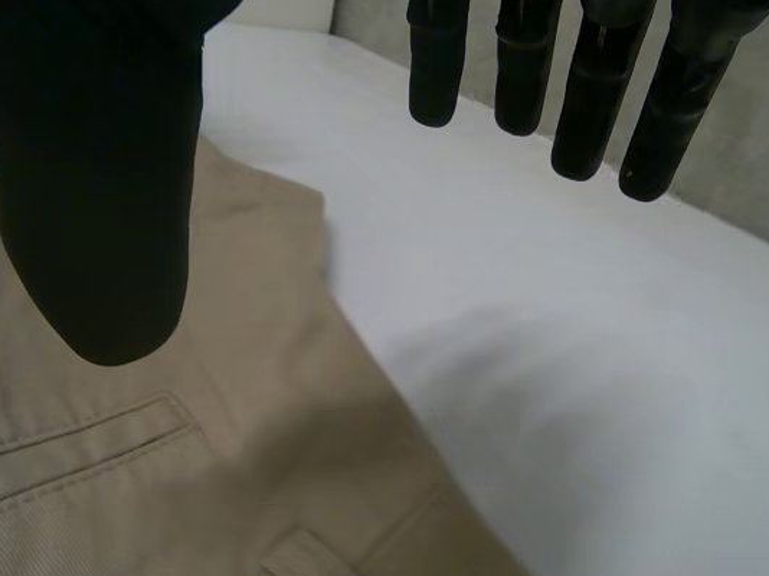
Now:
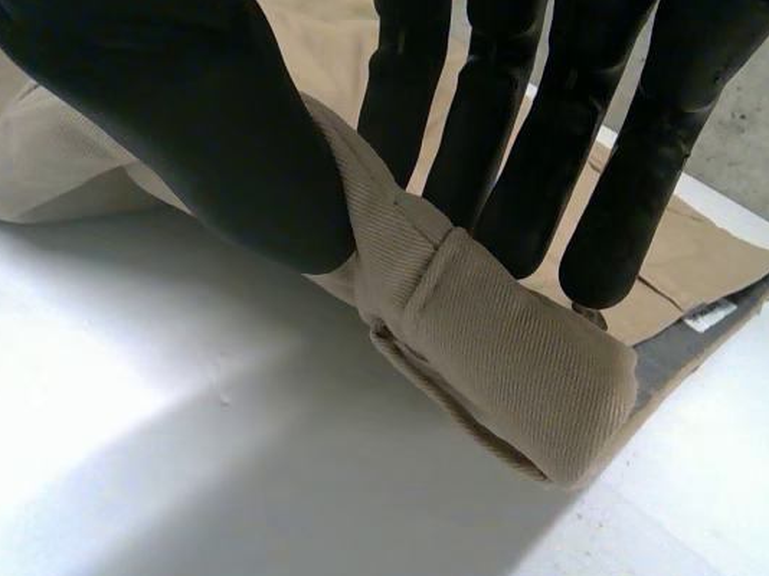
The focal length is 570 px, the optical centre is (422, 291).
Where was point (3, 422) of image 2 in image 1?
out of view
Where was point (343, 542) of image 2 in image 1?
out of view
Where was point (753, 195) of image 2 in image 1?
out of view
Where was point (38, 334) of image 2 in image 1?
out of view
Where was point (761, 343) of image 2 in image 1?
out of view
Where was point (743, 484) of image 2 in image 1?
out of view
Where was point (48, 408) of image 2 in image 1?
out of view
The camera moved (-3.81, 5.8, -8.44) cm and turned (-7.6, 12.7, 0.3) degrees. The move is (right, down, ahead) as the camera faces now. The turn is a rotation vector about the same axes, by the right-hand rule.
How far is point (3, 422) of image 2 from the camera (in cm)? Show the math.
Same point in image 1: out of view, so can't triangulate
Estimated depth ≈ 14.5 cm
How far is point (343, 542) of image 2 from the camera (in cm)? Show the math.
Same point in image 1: out of view, so can't triangulate
Estimated depth ≈ 15.1 cm
